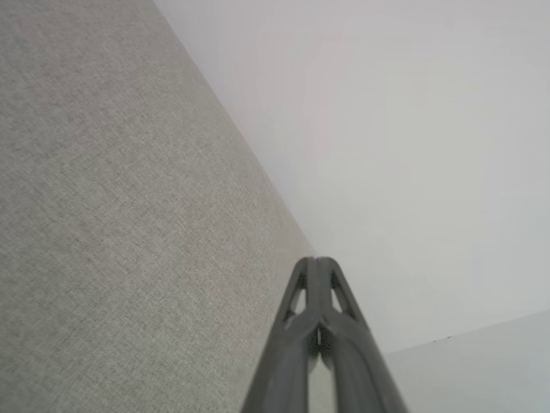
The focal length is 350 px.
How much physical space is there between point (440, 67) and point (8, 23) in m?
0.503

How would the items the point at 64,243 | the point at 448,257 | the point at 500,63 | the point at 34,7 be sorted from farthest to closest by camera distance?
the point at 448,257, the point at 500,63, the point at 34,7, the point at 64,243

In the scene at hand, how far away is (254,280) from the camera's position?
0.304 m

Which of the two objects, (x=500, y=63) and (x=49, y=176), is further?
(x=500, y=63)

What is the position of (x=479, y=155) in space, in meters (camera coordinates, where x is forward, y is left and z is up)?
(0.549, -0.345, 0.088)

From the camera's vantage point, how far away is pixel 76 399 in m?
0.162

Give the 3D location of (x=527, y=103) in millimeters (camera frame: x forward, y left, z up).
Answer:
(488, -389, 161)

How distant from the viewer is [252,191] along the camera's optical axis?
380 millimetres

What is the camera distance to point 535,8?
424mm

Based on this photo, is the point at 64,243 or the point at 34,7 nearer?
the point at 64,243

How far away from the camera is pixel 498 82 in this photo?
486mm

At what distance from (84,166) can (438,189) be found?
1.824ft

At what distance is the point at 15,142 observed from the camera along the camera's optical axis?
7.26 inches

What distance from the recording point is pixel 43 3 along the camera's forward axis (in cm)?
24.0

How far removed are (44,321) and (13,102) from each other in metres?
0.113

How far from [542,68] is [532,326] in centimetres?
57.2

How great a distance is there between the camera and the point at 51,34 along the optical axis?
0.233 metres

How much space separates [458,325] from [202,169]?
0.726 m

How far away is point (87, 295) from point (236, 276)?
0.121 metres

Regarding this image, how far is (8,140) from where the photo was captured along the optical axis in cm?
18.2

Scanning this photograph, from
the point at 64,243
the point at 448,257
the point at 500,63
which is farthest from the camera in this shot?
the point at 448,257

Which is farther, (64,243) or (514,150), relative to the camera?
(514,150)

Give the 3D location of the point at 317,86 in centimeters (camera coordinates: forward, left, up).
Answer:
(54.7, -6.8, 19.1)
